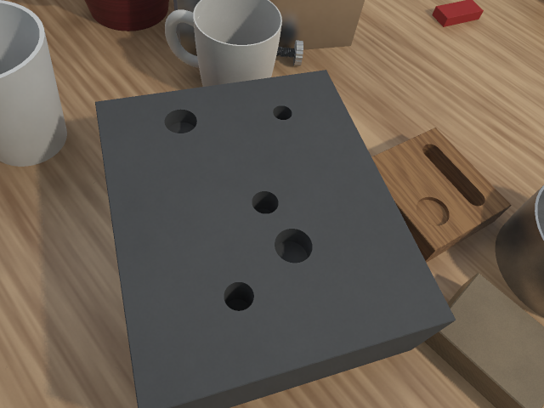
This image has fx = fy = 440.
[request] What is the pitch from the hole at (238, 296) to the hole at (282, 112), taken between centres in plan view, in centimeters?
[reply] 14.0 cm
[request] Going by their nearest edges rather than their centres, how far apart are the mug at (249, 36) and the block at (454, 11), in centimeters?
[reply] 22.9 cm
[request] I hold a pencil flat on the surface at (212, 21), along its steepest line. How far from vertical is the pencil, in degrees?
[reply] 3°
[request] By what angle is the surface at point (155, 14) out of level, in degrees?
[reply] 81°
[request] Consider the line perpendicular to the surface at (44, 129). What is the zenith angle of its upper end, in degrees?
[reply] 83°
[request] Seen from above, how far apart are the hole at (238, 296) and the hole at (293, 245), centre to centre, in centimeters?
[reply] 4.5 cm
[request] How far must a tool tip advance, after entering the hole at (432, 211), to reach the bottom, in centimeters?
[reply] 0.4 cm
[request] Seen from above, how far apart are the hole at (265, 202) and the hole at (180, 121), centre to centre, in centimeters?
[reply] 8.5 cm
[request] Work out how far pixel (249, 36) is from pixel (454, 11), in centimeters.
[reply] 25.5 cm
